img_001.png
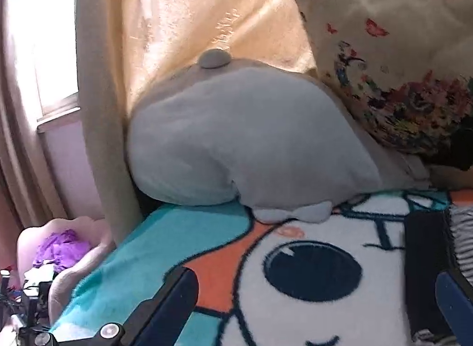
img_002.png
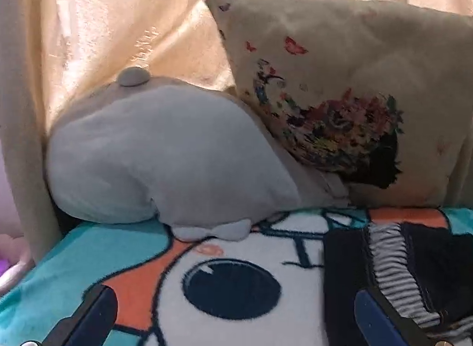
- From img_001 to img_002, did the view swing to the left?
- No
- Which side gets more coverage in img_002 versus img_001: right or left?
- Right
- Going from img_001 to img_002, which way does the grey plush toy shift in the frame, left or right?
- Left
